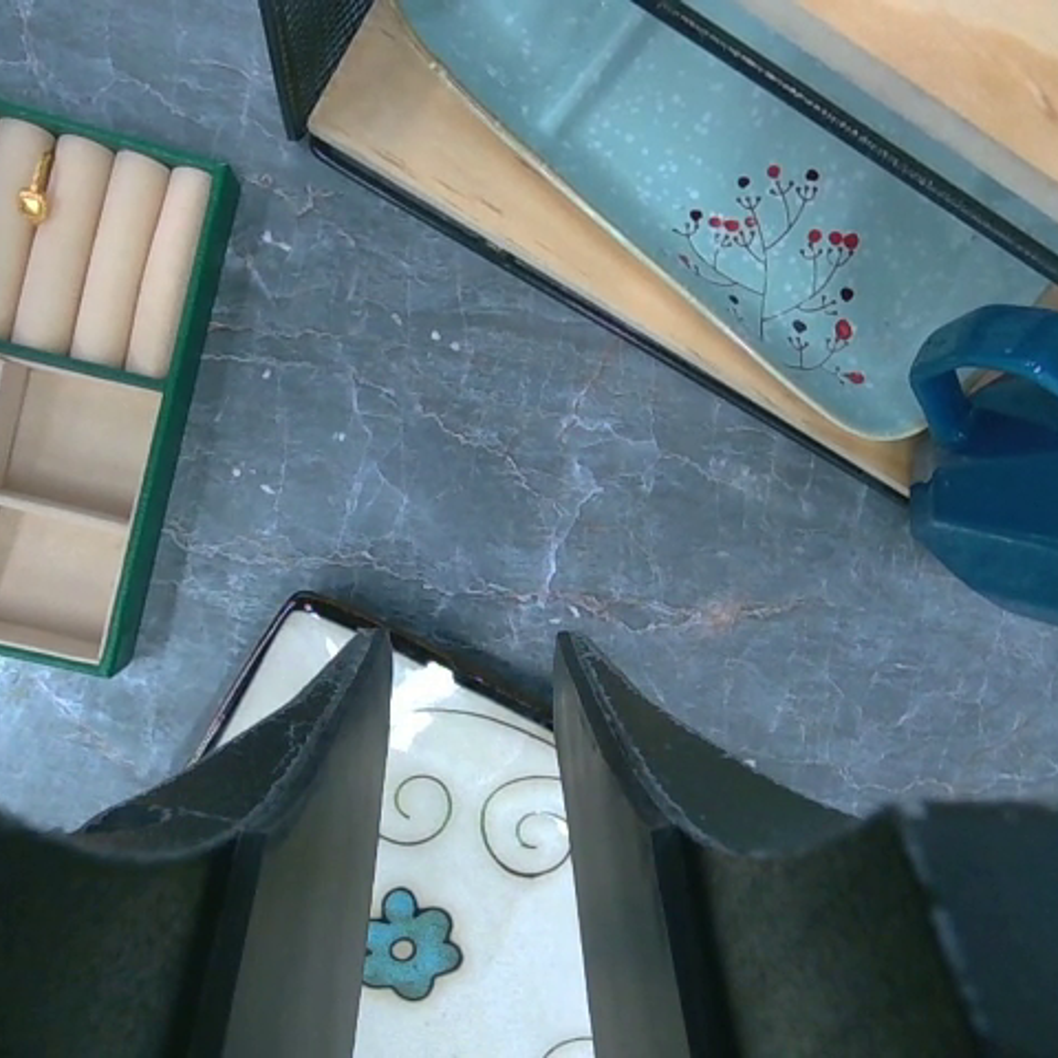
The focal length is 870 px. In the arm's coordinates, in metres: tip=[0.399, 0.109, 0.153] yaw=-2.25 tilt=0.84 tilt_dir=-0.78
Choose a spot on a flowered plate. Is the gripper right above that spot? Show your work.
Flowered plate: at (799, 243)
Where the gripper would land: (426, 580)
Gap right in the image ≈ 0.114 m
Gap up in the image ≈ 0.105 m
Image right, in the arm's axes = (cos(yaw), sin(yaw)) = (cos(-2.25), sin(-2.25)) = (-0.628, -0.778)
Image up, in the arm's axes = (-sin(yaw), cos(yaw)) = (0.778, -0.628)
Move = gap right * image right + gap up * image up = 0.114 * (-0.628, -0.778) + 0.105 * (0.778, -0.628) = (0.010, -0.155) m
Goal = tip + move = (0.399, 0.109) + (0.010, -0.155) = (0.409, -0.046) m
Length of the move = sqrt(0.010^2 + (-0.155)^2) = 0.155 m
Lined up (within 0.02 m)? 0.155 >= 0.02, so no
